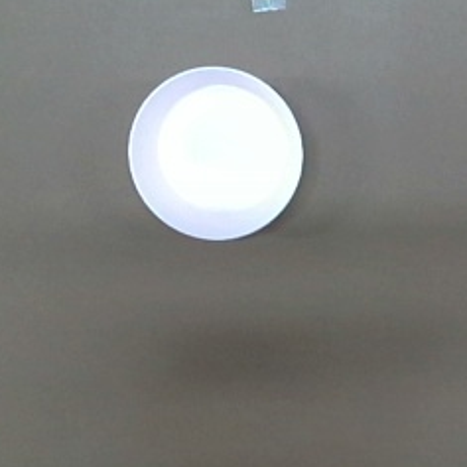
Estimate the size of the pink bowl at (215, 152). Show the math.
Real size ≈ 12.4 cm
Opposite edges: (129, 154), (302, 154)
Size in pixels = 302 - 129 = 173 px
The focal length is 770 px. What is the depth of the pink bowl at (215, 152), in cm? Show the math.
Depth = focal length · real size / size in pixels = 770 · 12.4 / 173 = 55.2 cm
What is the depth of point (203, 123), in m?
0.562
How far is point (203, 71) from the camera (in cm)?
54.8
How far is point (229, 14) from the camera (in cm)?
54.6
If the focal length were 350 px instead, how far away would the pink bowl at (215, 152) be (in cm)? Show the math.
Depth = focal length · real size / size in pixels = 350 · 12.4 / 173 = 25.1 cm
